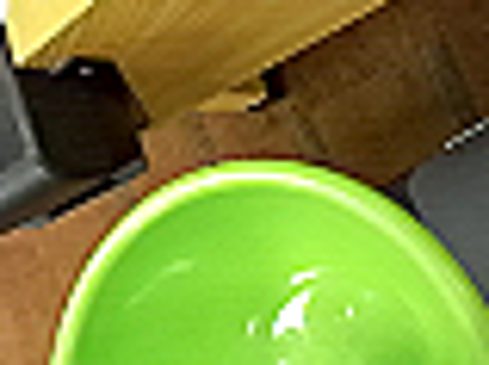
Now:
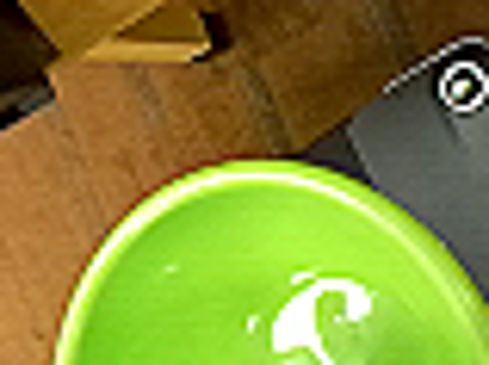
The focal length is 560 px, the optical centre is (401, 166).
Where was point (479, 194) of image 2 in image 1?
out of view
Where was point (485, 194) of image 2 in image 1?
out of view
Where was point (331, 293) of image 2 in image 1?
moved
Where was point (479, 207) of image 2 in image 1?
out of view
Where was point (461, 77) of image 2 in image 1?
out of view
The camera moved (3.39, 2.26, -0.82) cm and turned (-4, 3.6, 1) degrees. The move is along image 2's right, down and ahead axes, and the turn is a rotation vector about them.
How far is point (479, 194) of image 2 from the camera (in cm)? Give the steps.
Match in image 1: out of view, so can't triangulate
Depth by eye ≈ 65.6 cm
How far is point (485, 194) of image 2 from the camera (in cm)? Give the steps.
Match in image 1: out of view, so can't triangulate
Depth by eye ≈ 65.2 cm
